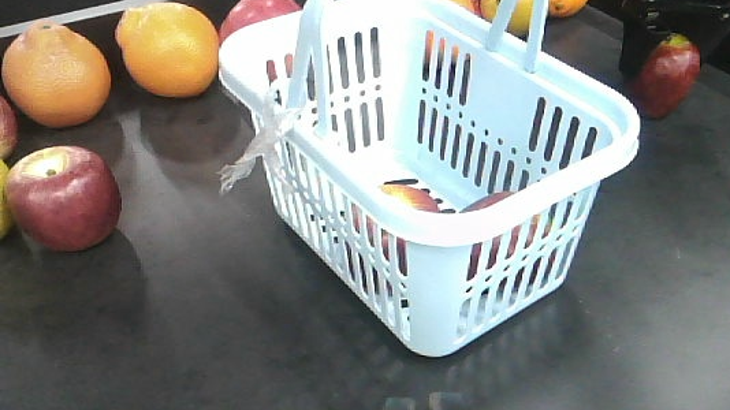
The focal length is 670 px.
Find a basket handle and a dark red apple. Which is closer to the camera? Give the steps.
Basket handle: pixel (311, 36), depth ≈ 36.4 cm
Dark red apple: pixel (666, 77), depth ≈ 66.2 cm
Compare the depths: 36.4 < 66.2
Closer: basket handle
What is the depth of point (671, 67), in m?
0.658
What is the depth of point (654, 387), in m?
0.465
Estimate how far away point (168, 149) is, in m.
0.650
